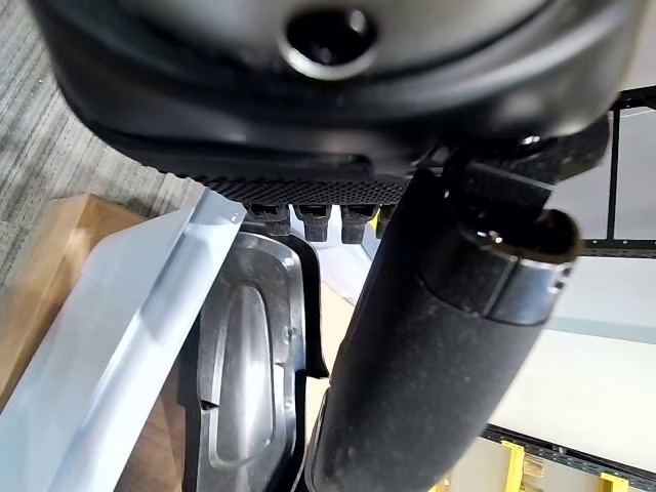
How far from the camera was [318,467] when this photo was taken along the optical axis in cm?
10.2

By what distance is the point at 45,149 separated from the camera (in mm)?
485

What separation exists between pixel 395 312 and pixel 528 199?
37 mm

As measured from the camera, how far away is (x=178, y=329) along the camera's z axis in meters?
0.206

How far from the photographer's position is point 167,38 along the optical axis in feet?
0.146

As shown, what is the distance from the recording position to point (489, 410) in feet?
0.266

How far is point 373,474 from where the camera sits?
0.094m

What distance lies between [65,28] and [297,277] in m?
0.311

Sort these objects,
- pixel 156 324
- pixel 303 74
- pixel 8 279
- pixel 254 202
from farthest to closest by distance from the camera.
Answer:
pixel 8 279, pixel 156 324, pixel 254 202, pixel 303 74

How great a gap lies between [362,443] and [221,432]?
0.248 metres

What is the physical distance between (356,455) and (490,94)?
9.9 centimetres

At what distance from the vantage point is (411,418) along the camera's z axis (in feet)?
0.276

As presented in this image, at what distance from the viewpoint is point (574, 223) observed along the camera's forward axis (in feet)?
0.205

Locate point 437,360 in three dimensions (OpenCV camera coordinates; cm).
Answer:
(2.2, 2.4, 7.4)

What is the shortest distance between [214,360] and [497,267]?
27.4 cm

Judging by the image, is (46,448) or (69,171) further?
(69,171)

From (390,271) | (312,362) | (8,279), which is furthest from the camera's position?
(8,279)

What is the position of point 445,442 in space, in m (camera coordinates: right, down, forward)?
(0.028, 0.051, 0.085)

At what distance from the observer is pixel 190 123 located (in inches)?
2.16

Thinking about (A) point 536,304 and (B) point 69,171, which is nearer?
(A) point 536,304

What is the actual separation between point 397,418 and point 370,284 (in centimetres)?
3.8

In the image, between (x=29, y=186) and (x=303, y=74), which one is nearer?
(x=303, y=74)

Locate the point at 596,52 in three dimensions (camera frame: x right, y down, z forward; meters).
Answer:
(0.033, -0.027, 0.040)
